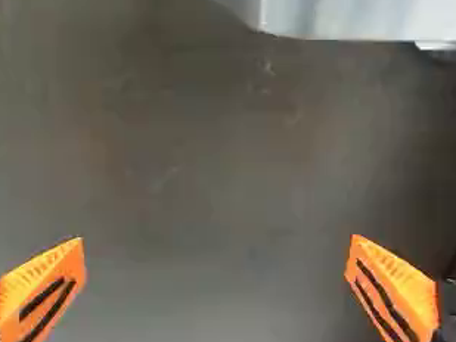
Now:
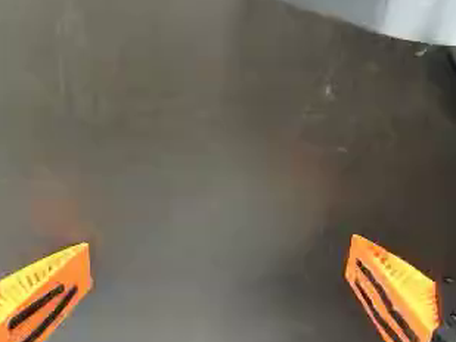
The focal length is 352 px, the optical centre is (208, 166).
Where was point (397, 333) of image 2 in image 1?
on the gripper
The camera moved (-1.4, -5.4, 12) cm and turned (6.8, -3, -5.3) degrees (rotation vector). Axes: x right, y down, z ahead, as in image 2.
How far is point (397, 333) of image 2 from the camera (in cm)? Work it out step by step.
Same point in image 1: it moves with the camera, so can't triangulate
Depth ≈ 13.6 cm
